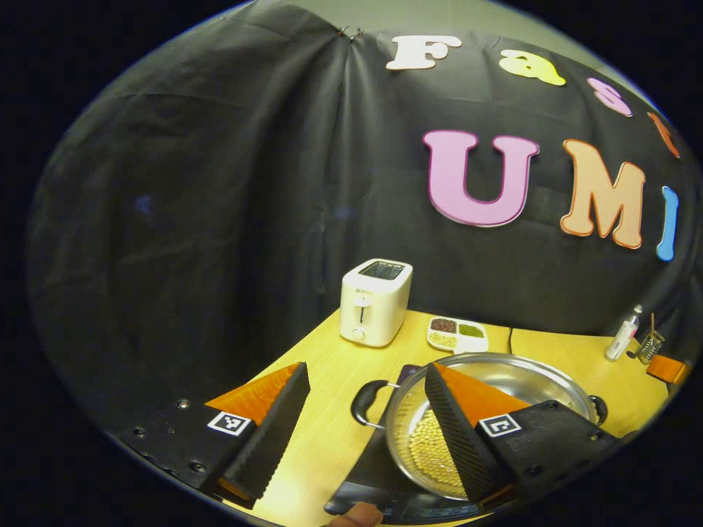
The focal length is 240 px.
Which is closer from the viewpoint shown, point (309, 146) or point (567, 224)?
point (567, 224)

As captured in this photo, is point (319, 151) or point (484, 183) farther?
point (319, 151)

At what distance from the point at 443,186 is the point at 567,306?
0.55 meters

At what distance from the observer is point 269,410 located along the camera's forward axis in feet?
0.25

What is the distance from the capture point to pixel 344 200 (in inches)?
26.51

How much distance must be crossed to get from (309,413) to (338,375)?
0.11 meters

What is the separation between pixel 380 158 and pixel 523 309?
2.114ft

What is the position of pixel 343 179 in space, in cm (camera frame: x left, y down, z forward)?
(2.8, -28.5, 66.1)

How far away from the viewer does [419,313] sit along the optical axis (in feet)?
2.10

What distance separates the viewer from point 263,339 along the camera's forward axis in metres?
0.64

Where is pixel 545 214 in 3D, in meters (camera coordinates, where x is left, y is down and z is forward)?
(-0.493, -0.146, 0.434)

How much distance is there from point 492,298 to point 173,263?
0.79 meters

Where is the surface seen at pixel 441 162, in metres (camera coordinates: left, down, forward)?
(-0.230, -0.302, 0.529)

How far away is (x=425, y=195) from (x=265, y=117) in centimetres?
47.4

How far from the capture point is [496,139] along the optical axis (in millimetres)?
436

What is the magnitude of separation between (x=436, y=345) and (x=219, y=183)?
2.061 ft

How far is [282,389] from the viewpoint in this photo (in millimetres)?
98

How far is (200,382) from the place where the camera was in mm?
432

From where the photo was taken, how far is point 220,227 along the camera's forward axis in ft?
1.48

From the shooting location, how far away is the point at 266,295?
0.62 metres
